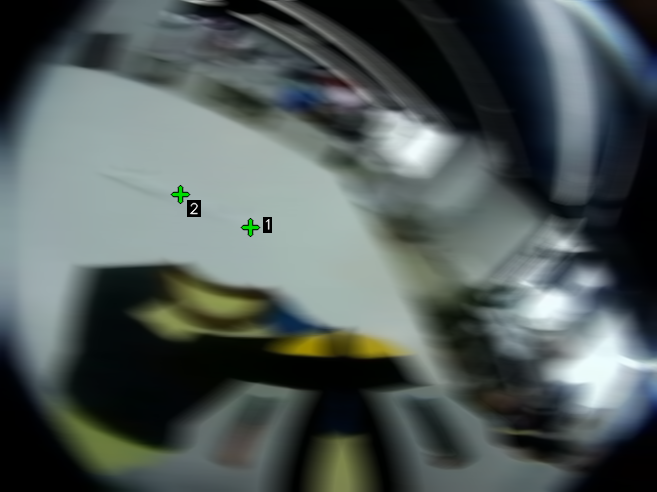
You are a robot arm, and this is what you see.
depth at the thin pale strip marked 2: 29 centimeters.
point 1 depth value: 36 centimeters.
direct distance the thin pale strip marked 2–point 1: 14 centimeters.
